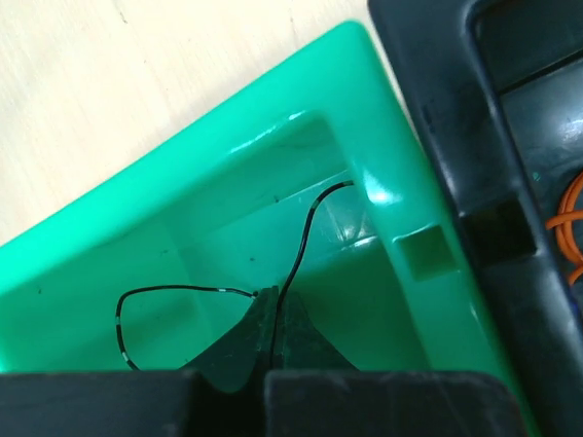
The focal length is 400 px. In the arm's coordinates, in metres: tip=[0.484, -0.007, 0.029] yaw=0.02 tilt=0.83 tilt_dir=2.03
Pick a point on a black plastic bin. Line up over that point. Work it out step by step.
Black plastic bin: pixel (512, 84)
Going straight down, the gripper lands at: (287, 293)
Offset right in the image ≈ 0.072 m
Offset up in the image ≈ 0.067 m
Image right, in the arm's axes = (cos(yaw), sin(yaw)) = (cos(0.02), sin(0.02)) = (1.000, 0.020)
Image up, in the arm's axes = (-sin(yaw), cos(yaw)) = (-0.020, 1.000)
Move = offset right × image right + offset up × image up = 0.072 × (1.000, 0.020) + 0.067 × (-0.020, 1.000) = (0.071, 0.068) m
Target = tip + move = (0.484, -0.007) + (0.071, 0.068) = (0.555, 0.061) m
Distance to move = √(0.071² + 0.068²) = 0.098 m
Lined up already (within 0.02 m)? 0.098 ≥ 0.02, so no
